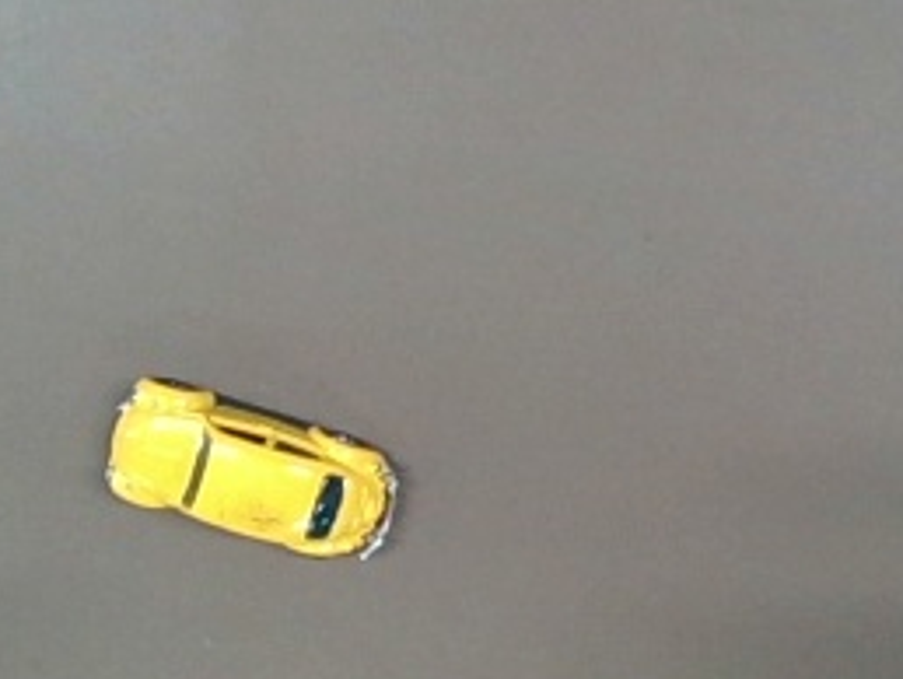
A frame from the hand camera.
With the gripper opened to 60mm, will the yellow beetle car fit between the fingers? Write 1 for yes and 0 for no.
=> 1
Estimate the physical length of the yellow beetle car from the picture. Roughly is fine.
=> approx. 107mm
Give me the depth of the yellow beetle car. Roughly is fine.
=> approx. 498mm
